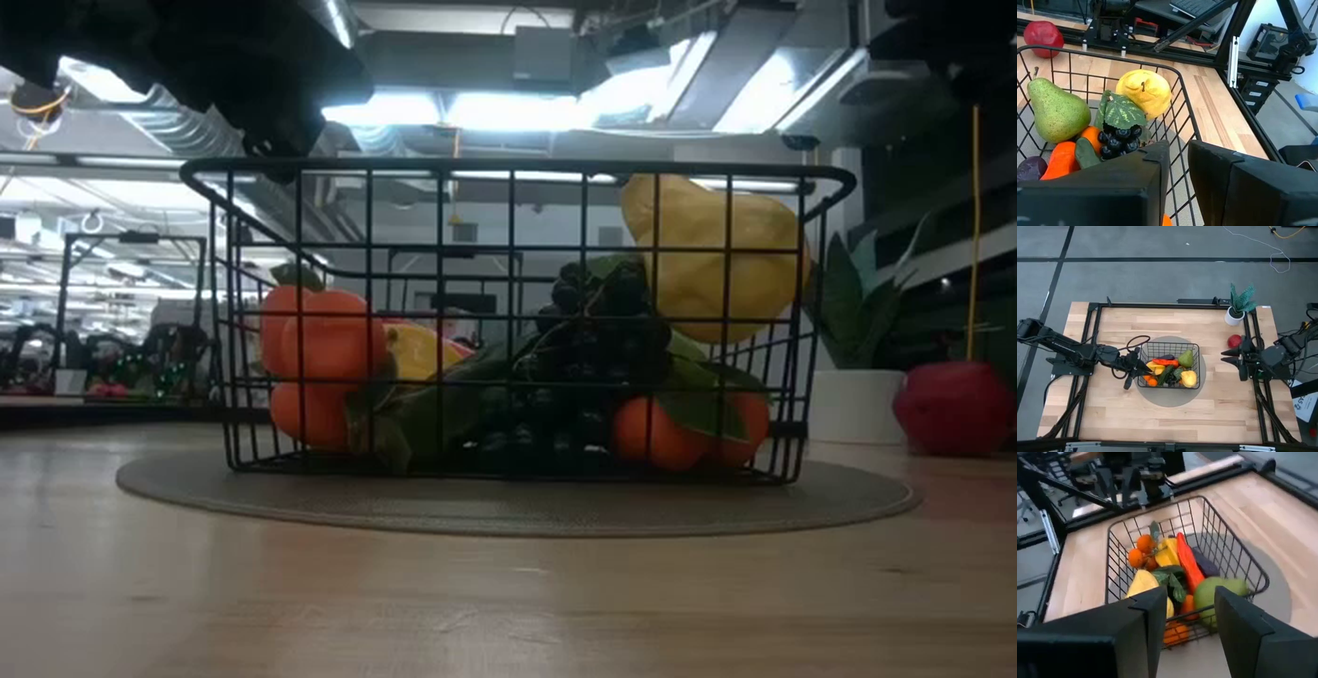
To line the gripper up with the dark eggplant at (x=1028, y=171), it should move 159 millimeters left and 80 millimeters down.
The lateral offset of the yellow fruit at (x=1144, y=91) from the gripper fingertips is 33 millimeters left.
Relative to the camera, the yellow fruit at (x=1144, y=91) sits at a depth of 257 millimeters.
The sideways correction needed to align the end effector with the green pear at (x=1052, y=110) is 144 millimeters left.
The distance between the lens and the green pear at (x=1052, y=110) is 249 millimeters.
